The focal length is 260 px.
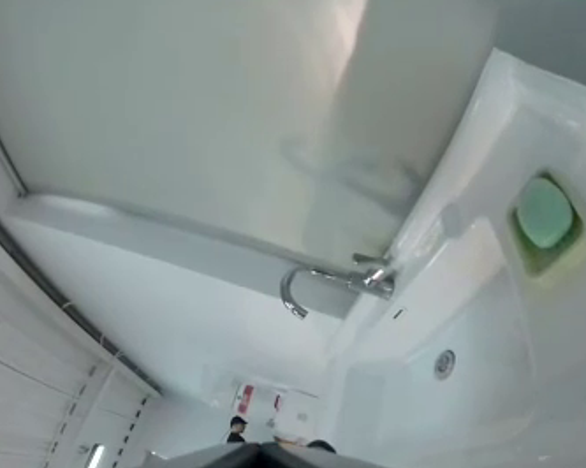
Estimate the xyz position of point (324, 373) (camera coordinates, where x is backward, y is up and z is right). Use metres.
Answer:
(-1.192, -0.680, 0.174)

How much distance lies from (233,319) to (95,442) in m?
3.41

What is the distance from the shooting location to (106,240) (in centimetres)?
93.4

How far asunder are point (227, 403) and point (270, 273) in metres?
1.19

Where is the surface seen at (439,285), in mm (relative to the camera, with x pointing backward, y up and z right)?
(-494, -88, 289)

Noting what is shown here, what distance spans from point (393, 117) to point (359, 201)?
22.7cm

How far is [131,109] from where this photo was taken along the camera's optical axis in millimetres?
695

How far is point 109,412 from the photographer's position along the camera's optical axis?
2.45 m

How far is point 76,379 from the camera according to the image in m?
1.98

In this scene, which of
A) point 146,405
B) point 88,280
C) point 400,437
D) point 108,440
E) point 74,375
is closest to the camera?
point 400,437

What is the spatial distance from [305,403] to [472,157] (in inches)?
62.76

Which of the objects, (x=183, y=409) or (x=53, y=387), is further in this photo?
(x=183, y=409)

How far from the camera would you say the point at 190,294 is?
1.00m

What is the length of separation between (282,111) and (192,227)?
0.54m

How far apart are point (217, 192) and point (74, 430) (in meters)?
3.39

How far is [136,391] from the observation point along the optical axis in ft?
9.78

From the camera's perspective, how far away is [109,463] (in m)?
2.37

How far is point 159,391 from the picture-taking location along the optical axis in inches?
122.46

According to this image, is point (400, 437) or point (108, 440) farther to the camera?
point (108, 440)

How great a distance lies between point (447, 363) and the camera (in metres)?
0.48

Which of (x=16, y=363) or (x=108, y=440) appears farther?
(x=108, y=440)

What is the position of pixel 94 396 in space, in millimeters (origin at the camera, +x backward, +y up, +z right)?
(-2224, -1812, -2401)

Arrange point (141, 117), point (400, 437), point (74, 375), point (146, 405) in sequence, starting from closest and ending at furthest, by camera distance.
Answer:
point (400, 437) → point (141, 117) → point (74, 375) → point (146, 405)
